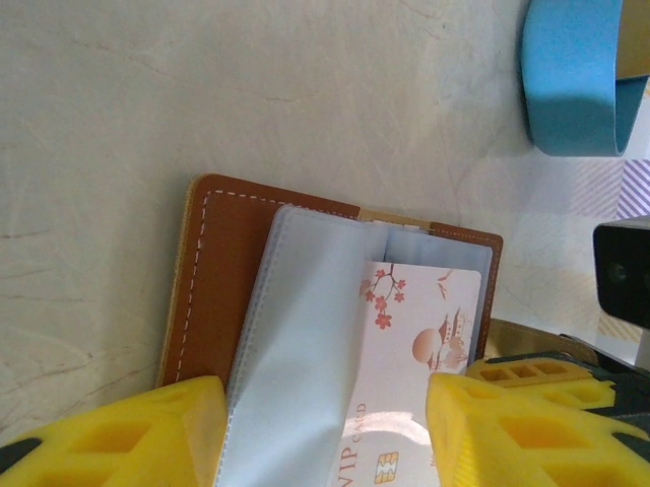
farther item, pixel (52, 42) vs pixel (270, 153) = pixel (270, 153)
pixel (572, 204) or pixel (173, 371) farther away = pixel (572, 204)
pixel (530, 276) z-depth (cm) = 28.2
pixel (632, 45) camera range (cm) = 25.2
